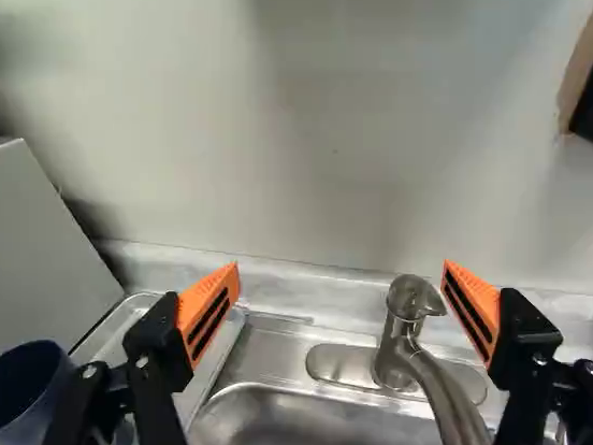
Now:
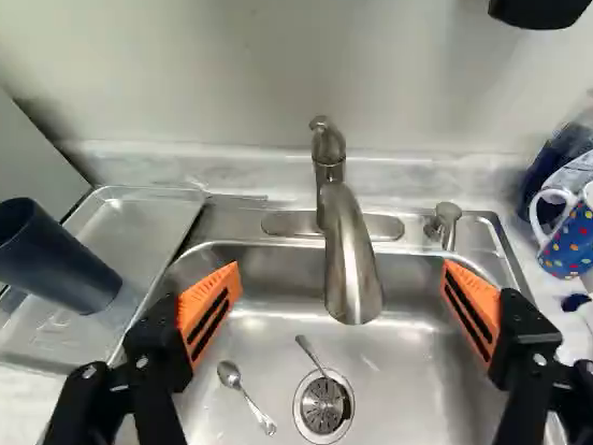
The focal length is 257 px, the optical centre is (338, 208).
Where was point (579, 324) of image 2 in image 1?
out of view
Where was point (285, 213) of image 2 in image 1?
[334, 348]
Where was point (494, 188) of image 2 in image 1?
[591, 336]
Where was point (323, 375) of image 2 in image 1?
out of view
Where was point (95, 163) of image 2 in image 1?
[133, 268]
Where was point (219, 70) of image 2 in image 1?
[287, 195]
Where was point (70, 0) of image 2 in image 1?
[153, 125]
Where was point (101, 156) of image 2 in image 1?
[142, 262]
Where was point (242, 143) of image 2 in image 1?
[294, 260]
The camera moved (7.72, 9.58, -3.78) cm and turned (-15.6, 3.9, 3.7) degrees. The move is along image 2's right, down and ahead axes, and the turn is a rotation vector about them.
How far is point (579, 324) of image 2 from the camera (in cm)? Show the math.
In image 1: out of view, so can't triangulate
Depth by eye ≈ 35.4 cm
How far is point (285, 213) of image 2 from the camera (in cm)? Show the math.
In image 1: (334, 348)
Lens distortion: small
Corrected for the turn = (334, 348) rotated by (15.6, -3.9, -3.7) degrees = (324, 268)
Parallax in y = 268 - 213 = 55 px
Pixels from centre = 268 - 208 = 60 px
Depth = (focal length · move down - pixels from centre · move ahead) / parallax = (257 · 9.58 - 60 · (-3.78)) / 55 = (2462.06 - (-226.8)) / 55 = 2688.86 / 55 = 48.9 cm
